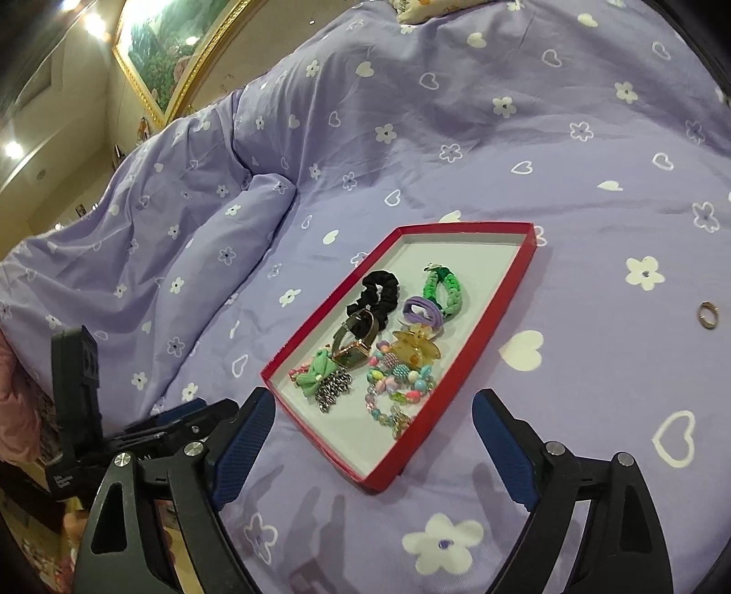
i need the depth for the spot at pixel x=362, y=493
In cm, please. 16.8cm.
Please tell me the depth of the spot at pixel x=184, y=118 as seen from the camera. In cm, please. 67.2cm.
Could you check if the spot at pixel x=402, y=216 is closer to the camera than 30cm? Nope.
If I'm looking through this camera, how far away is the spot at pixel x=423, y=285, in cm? 32.0cm.
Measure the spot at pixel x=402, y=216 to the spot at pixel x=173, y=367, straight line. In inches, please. 22.1in.
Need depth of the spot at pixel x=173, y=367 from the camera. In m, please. 0.497m.
